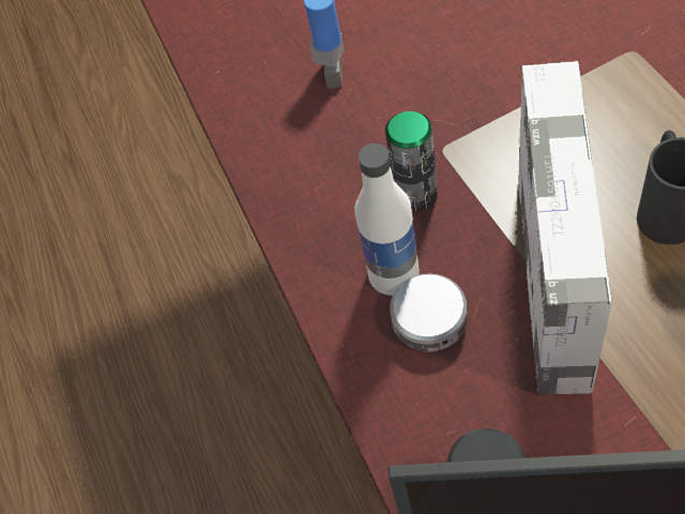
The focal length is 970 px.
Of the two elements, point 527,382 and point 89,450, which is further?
point 89,450

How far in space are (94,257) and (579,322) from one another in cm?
152.4

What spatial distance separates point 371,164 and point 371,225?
8.8 cm

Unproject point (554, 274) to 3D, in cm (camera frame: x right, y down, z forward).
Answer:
(19.3, 1.6, 88.8)

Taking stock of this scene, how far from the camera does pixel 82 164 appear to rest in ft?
7.725

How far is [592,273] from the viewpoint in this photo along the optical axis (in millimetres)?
884

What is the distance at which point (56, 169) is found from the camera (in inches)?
92.80

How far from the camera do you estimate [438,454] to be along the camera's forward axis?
1029 mm

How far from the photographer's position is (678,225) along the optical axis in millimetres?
1085

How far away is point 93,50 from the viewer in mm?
2552

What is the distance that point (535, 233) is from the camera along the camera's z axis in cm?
96.1

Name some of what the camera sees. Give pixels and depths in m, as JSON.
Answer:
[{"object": "bottle", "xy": [384, 223], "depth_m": 1.010}, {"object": "cylinder", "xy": [323, 24], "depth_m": 1.218}, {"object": "mug", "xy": [668, 202], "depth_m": 1.054}, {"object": "box", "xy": [561, 230], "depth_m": 0.911}]

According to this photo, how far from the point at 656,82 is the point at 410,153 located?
371 millimetres

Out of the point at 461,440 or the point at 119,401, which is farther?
the point at 119,401

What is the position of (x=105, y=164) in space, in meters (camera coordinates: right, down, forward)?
(-0.578, -0.226, 2.345)

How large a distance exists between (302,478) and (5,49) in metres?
1.485

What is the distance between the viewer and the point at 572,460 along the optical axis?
574 millimetres

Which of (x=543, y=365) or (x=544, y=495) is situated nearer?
(x=544, y=495)
